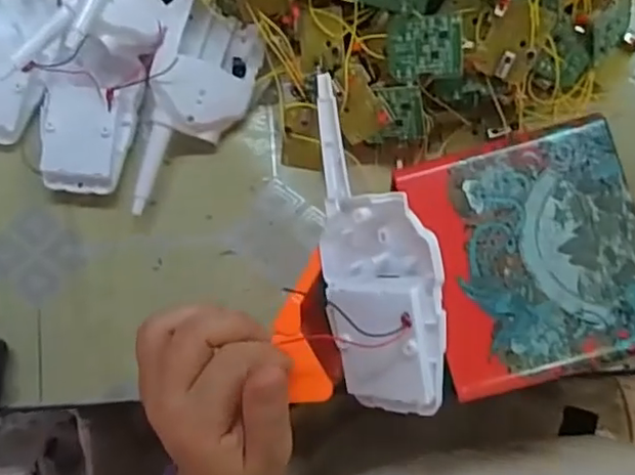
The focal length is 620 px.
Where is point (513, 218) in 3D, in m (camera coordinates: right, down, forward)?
(0.096, -0.009, 0.303)

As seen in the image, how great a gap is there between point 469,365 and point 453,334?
0.055ft

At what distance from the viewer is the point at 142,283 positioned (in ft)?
1.36

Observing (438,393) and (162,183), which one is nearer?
(438,393)

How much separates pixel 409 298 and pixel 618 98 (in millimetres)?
219

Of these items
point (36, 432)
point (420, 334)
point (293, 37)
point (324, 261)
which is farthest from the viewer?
point (36, 432)

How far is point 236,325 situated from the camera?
299mm

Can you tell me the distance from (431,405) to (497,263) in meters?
0.08

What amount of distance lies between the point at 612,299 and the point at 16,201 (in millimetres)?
372

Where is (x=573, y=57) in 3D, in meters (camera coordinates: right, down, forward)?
(0.153, -0.108, 0.373)

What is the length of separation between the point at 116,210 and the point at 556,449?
1.076 ft

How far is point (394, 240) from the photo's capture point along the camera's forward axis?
12.23 inches

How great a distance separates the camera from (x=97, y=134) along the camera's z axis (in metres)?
0.40

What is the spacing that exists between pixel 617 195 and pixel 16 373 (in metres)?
0.38

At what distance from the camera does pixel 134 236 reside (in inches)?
16.34

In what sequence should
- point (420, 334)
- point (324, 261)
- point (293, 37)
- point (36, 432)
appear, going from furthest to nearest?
1. point (36, 432)
2. point (293, 37)
3. point (324, 261)
4. point (420, 334)

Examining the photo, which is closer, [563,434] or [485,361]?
[485,361]

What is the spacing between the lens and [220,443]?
0.28 metres

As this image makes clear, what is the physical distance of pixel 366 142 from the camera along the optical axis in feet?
1.29

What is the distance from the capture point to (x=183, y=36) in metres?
0.39

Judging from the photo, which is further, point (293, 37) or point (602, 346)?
point (293, 37)

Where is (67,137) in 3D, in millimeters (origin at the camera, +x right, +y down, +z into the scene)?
(-160, -64, 399)

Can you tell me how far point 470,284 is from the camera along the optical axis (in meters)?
0.30
